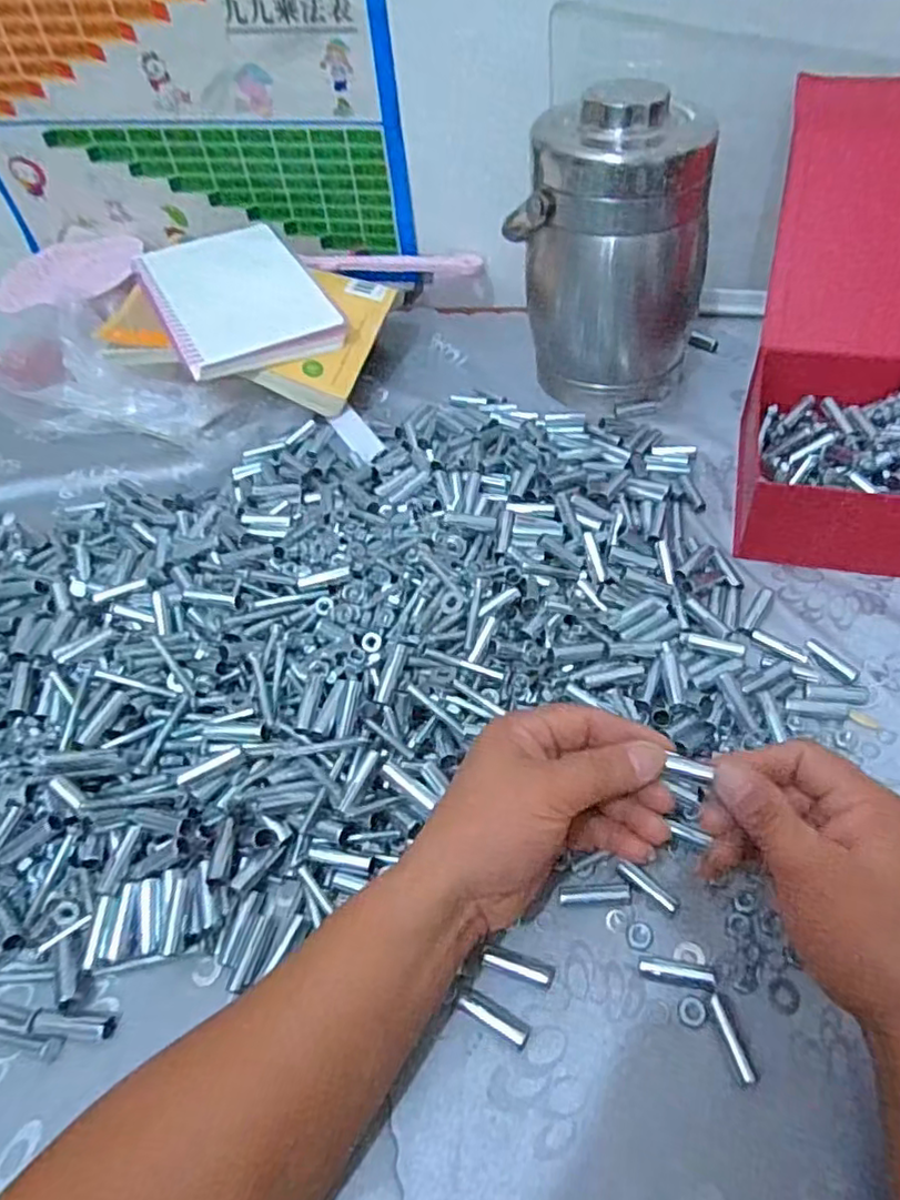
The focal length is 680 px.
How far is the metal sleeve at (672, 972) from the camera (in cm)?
35.7
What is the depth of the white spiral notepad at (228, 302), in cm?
67.7
